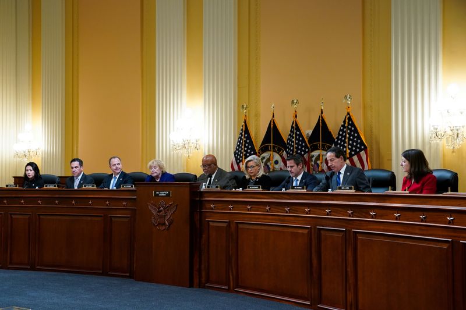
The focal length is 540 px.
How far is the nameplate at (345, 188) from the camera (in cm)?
436.3
